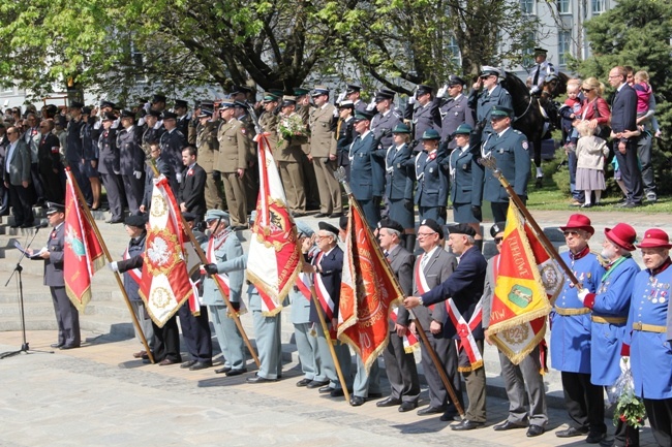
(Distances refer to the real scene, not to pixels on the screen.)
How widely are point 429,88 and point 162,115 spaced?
5254 mm

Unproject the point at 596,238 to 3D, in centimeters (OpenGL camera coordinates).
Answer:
(309, -18, -1366)

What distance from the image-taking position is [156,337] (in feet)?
46.8

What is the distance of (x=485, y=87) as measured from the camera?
590 inches

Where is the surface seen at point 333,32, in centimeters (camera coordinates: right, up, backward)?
(-5, 348, -2095)

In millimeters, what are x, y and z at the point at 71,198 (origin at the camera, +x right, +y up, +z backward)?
(-3318, 312, -14453)

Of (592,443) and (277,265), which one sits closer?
(592,443)

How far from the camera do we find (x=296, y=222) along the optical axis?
12.8 meters

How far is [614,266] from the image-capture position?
9.02 m

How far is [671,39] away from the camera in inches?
750

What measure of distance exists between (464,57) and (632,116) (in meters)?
7.70

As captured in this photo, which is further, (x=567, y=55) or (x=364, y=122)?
(x=567, y=55)

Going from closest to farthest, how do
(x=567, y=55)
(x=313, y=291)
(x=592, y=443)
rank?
(x=592, y=443)
(x=313, y=291)
(x=567, y=55)

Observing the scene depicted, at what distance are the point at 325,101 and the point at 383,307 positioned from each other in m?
7.50

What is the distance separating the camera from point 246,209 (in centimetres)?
1847

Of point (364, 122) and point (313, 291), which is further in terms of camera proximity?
point (364, 122)

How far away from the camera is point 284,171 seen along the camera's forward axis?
18188 millimetres

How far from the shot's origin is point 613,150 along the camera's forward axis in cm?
1636

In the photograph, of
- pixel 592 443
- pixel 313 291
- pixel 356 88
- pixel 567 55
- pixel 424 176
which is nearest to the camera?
pixel 592 443

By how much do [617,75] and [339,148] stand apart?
158 inches

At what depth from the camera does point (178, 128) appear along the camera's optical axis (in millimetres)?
19234

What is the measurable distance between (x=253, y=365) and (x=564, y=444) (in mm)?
5072

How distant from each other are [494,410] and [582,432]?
4.24ft
